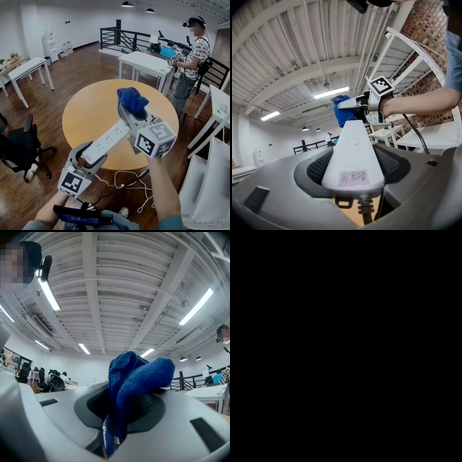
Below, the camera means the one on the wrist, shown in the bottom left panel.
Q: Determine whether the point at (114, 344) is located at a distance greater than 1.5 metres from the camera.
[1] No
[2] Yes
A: 2
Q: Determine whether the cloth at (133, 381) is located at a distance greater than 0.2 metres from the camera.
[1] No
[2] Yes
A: 1
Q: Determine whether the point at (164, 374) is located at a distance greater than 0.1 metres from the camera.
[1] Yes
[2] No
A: 2
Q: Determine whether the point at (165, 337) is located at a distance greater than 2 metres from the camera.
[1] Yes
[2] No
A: 1
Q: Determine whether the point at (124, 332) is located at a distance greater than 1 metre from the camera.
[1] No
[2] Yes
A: 2
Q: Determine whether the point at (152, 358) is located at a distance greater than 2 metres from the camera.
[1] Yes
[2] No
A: 1
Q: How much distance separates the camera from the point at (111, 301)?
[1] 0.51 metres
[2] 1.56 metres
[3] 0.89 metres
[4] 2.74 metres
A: 2
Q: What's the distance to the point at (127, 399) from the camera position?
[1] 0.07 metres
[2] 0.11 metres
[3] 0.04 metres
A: 1
